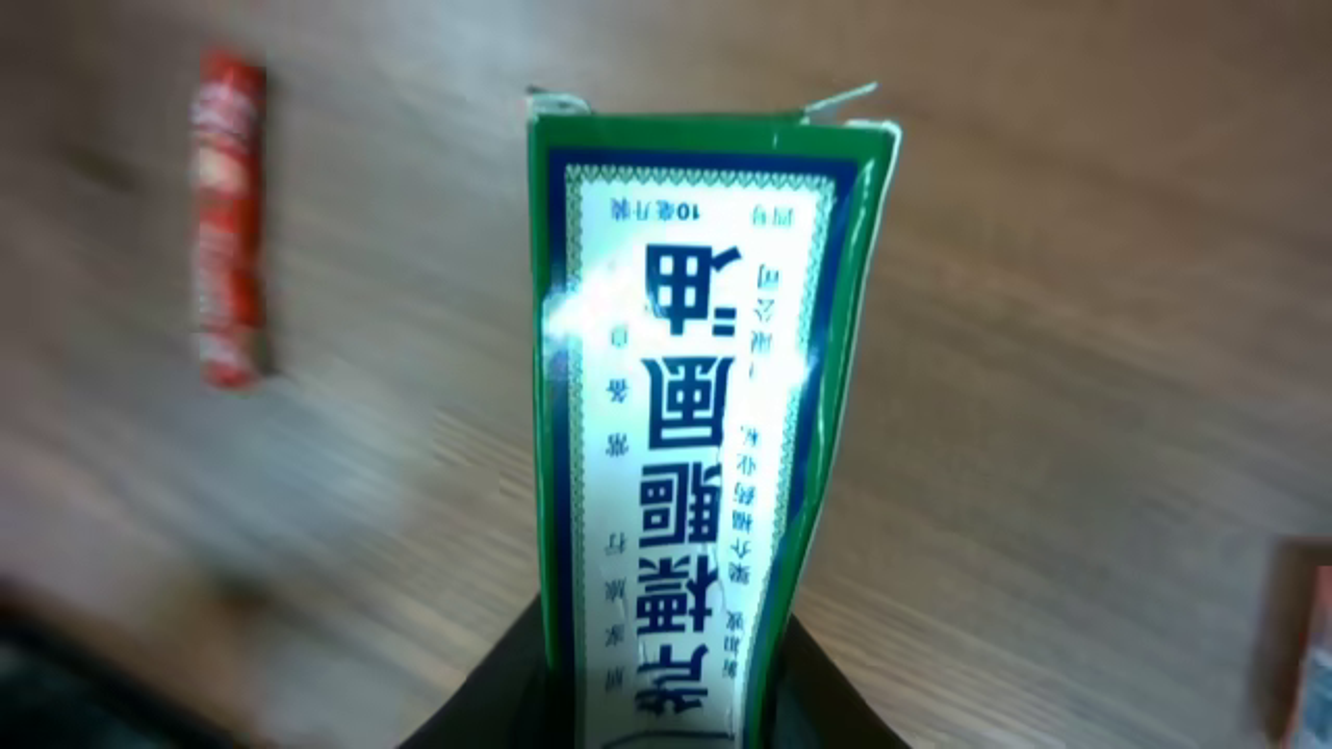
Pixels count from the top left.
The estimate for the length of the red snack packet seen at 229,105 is 17.0 centimeters.
